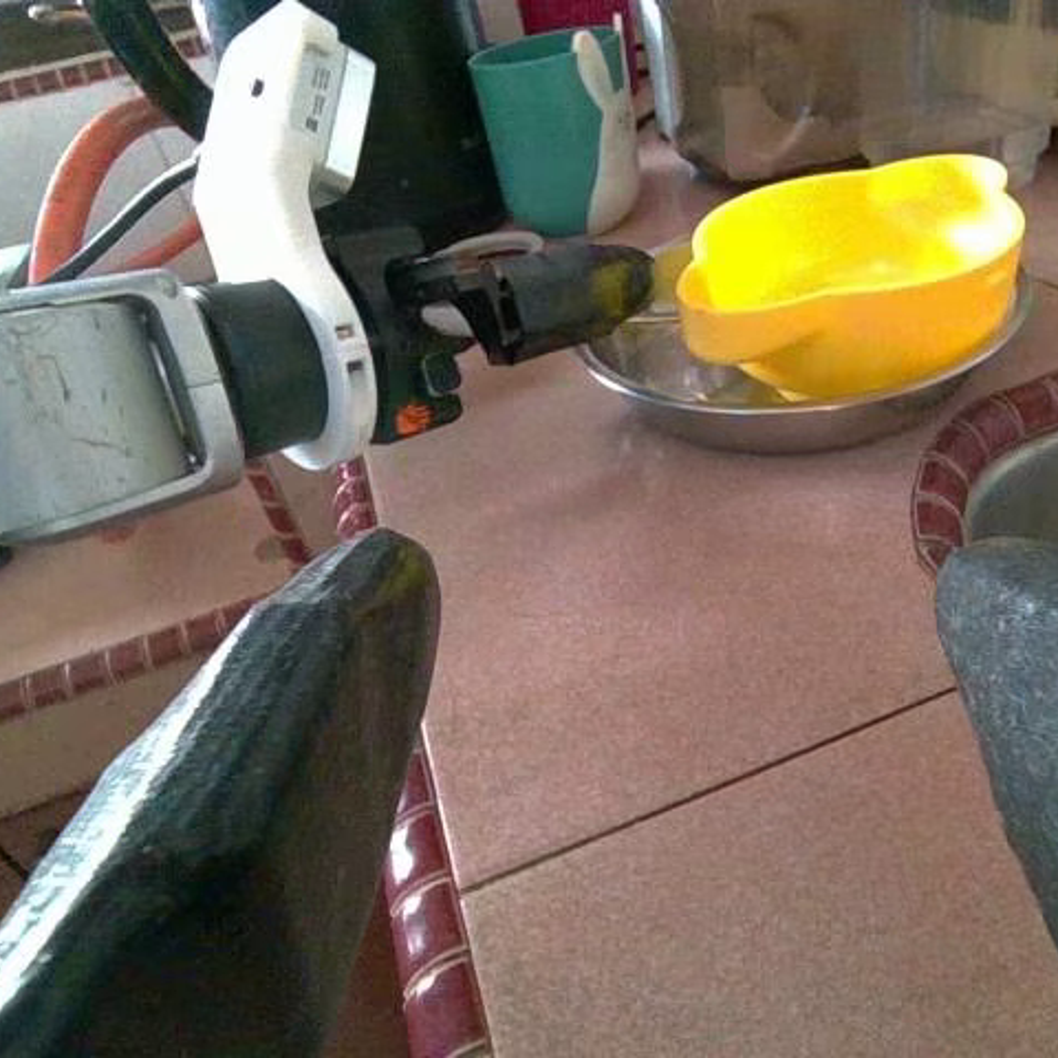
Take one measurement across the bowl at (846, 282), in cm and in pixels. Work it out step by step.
Real size ≈ 10.5 cm
Endpoints: (679, 311), (1018, 254)
Size in pixels = √((1018 - 679)² + (311 - 254)²) = 344 px
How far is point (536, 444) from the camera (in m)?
0.333
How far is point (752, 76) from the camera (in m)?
0.451
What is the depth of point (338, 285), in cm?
24.1
